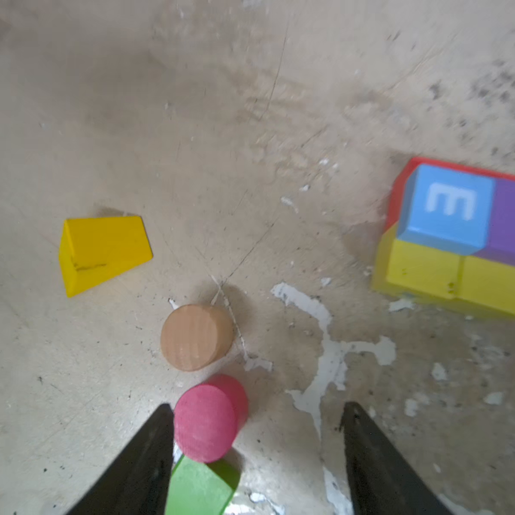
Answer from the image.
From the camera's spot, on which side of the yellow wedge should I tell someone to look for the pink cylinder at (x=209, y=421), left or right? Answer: right
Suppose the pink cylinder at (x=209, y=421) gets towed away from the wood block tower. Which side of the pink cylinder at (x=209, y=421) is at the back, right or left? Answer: right
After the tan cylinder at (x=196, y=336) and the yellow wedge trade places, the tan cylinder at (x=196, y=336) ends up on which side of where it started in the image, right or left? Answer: left
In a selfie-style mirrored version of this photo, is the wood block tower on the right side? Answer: no
